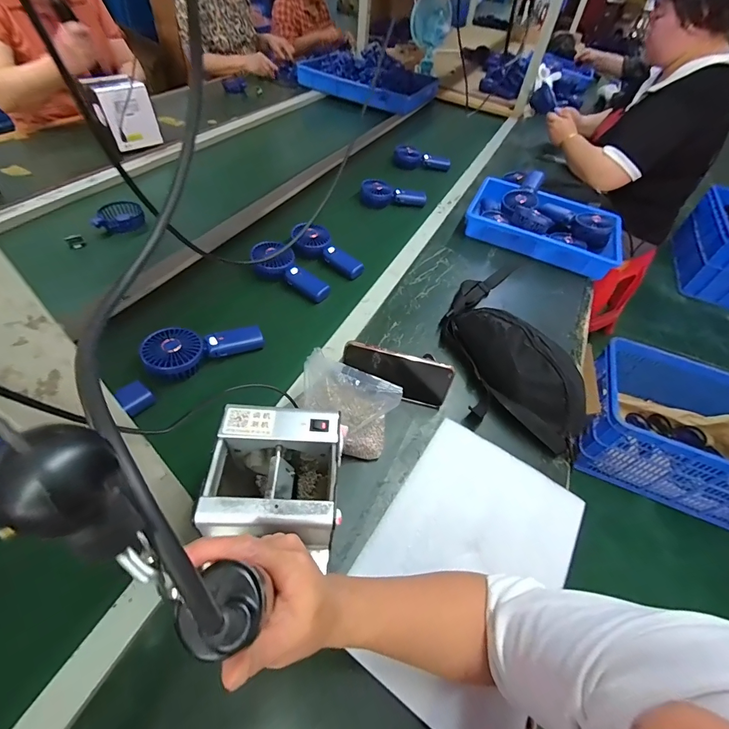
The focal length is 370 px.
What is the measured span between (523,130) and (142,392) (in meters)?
1.74

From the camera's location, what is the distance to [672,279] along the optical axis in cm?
186.5

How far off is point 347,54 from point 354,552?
182.7 centimetres

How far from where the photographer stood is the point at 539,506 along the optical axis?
50.6 cm

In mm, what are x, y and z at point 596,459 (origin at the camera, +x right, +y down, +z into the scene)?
(775, 315, 1235)

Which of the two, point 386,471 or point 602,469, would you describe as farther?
point 602,469

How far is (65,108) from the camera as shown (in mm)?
1101

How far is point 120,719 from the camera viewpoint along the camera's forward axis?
1.148 feet

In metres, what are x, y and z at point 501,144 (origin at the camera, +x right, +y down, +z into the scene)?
(0.467, -0.750, 1.226)

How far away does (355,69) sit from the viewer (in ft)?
4.71

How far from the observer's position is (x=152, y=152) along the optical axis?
1.01m

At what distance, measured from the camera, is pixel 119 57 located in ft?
3.89

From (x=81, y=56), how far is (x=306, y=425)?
48.08 inches

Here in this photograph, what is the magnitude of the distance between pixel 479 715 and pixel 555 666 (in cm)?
19.6

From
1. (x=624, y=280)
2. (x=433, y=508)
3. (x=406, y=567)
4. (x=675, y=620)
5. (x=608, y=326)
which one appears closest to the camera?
(x=675, y=620)

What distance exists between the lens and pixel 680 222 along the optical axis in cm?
212.9

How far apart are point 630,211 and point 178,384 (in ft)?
5.01

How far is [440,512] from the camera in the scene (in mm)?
490

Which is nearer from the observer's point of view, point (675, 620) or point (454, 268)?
point (675, 620)

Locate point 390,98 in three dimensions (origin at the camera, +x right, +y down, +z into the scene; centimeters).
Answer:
(9.5, -98.9, 133.4)

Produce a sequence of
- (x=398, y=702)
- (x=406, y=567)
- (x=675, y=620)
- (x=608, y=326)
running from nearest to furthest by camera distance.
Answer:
1. (x=675, y=620)
2. (x=398, y=702)
3. (x=406, y=567)
4. (x=608, y=326)

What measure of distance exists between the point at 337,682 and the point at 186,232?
150.9 cm

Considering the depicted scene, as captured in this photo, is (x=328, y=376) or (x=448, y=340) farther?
(x=448, y=340)
